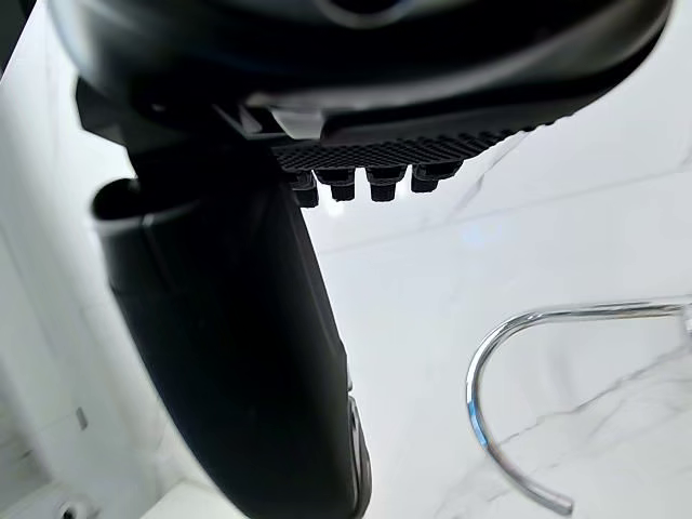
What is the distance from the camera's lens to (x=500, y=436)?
1.854 feet

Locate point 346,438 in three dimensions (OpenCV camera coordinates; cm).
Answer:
(-0.2, 4.1, 7.7)

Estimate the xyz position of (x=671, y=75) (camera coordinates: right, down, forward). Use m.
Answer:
(0.348, -0.206, 0.349)

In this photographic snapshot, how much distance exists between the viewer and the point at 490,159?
46.3 cm

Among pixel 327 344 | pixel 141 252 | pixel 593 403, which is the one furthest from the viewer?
pixel 593 403

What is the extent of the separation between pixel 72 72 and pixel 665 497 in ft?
5.181

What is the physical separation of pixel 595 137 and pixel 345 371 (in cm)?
47.0

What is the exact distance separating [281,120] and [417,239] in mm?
508

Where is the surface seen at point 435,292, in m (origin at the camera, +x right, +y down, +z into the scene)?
(0.139, 0.048, 0.557)

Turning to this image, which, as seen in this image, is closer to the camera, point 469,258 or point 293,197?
point 293,197

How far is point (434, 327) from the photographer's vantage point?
575 mm

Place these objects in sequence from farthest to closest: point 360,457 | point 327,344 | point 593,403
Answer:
point 593,403 > point 360,457 > point 327,344

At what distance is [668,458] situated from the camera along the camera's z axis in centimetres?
44.5

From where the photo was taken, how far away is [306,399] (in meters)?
0.065

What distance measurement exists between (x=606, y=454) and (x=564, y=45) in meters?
0.641

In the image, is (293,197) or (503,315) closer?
(293,197)

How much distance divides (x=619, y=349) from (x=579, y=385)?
77mm

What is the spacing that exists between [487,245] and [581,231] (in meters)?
0.117

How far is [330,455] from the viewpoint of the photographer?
7.3cm

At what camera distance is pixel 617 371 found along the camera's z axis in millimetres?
452

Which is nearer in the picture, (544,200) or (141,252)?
(141,252)

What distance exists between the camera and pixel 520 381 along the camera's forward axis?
52.3 centimetres

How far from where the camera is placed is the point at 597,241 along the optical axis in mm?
426
